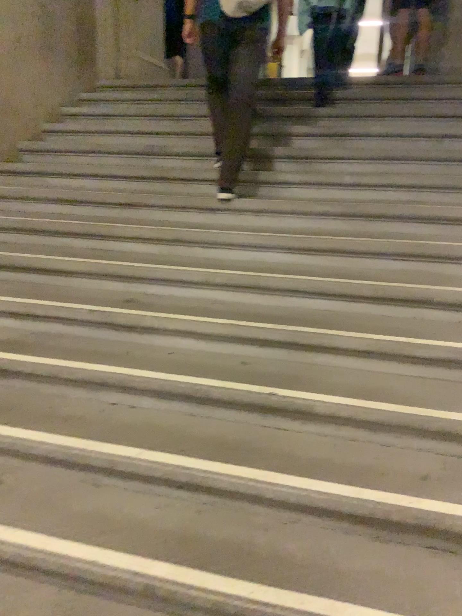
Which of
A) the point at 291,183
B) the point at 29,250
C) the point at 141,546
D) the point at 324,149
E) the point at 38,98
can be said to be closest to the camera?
the point at 141,546

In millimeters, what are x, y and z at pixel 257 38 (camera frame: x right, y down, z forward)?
(157, -1500, 2912)

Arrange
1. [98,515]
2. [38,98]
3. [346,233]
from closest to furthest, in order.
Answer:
[98,515] → [346,233] → [38,98]

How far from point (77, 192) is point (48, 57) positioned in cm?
154

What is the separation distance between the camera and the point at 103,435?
6.36ft

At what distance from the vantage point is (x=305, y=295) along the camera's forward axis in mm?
2463

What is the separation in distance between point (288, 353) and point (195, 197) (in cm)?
149

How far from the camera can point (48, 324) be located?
8.25 ft

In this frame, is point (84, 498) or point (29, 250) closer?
point (84, 498)

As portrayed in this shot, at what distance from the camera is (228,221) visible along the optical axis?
9.78 ft

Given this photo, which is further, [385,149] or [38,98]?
[38,98]

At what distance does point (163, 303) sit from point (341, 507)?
133cm

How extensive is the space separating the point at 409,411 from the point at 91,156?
3.10m

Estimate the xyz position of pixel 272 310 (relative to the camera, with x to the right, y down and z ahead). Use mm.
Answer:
(198, 43, 2414)

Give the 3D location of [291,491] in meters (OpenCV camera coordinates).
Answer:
(0.20, 0.62, 1.66)

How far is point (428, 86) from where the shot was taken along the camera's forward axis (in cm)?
439

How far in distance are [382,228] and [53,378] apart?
1.87 m

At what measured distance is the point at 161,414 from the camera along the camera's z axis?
2041 mm

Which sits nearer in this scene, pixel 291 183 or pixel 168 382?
pixel 168 382

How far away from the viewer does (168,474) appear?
1783 mm

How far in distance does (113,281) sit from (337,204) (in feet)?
4.50

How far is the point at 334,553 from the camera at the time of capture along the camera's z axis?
156 centimetres

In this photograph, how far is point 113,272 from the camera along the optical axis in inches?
111
